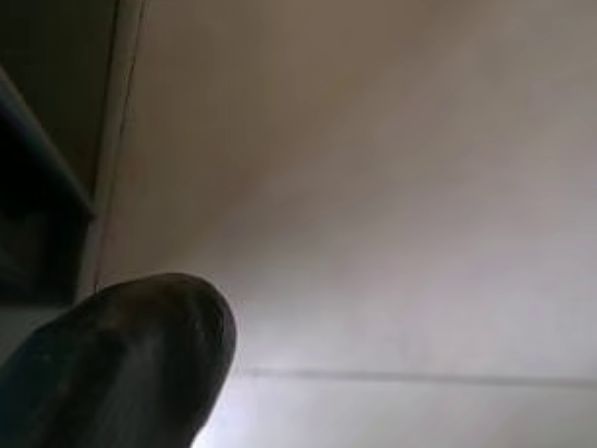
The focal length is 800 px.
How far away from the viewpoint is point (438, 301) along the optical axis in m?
0.72

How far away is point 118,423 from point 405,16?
2.644 feet

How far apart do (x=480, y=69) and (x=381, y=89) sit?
105 millimetres

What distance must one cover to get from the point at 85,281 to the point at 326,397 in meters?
0.24

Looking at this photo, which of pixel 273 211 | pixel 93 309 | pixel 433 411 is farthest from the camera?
pixel 273 211

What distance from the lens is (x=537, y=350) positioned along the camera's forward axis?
69.2 cm

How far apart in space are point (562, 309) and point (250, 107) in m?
0.36

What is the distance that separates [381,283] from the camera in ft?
2.38

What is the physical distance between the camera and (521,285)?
2.364 feet

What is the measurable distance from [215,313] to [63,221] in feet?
2.21

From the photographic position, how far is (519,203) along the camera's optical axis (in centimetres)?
75.7

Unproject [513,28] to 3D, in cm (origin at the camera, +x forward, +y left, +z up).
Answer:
(82.1, -22.8, 20.7)

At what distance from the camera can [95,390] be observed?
2.84 inches

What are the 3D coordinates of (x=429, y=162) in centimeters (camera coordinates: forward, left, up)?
(78.3, -13.1, 6.1)

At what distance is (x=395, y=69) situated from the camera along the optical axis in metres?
0.82

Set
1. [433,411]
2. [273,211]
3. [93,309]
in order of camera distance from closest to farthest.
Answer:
[93,309]
[433,411]
[273,211]

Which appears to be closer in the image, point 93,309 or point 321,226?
point 93,309

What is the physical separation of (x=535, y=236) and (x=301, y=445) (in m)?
0.29

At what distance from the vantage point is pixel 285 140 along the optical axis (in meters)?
0.80

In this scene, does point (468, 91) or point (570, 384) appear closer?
point (570, 384)

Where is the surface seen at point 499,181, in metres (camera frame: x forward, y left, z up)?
(0.769, -0.199, 0.041)

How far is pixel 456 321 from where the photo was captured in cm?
70.6

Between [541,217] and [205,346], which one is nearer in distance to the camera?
[205,346]
